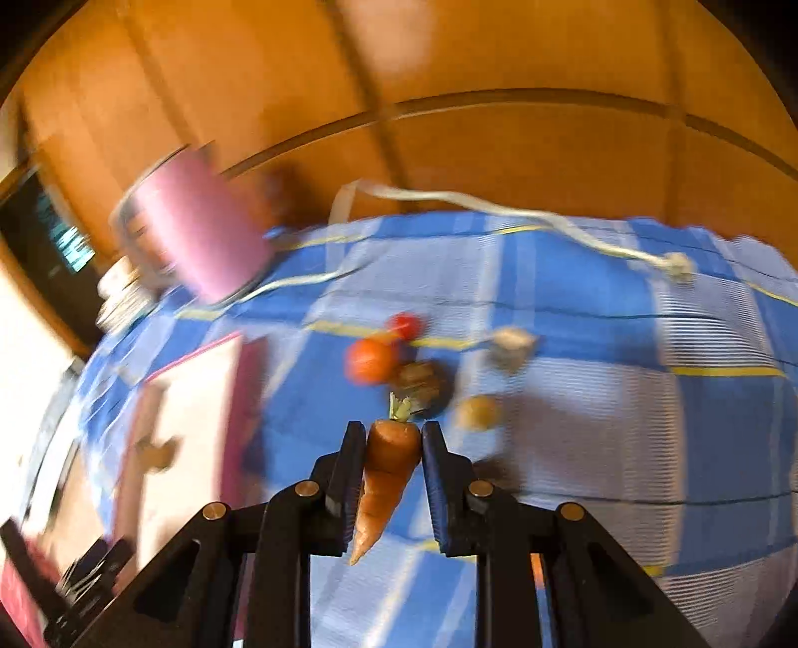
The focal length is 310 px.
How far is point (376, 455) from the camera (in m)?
0.110
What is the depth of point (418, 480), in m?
0.189
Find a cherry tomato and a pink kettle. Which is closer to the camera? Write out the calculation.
Cherry tomato: at (405, 325), depth ~ 25.7 cm
Pink kettle: at (206, 235), depth ~ 33.7 cm
Depths: 25.7 < 33.7
Closer to the camera: cherry tomato
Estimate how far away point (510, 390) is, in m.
0.212
